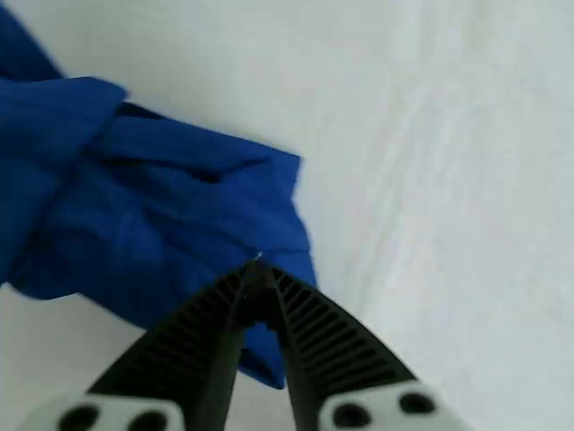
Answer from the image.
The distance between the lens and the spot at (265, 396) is 21 cm.
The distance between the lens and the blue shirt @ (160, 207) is 18 cm.
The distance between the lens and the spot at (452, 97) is 18 cm.
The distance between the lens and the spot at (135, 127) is 18 cm.
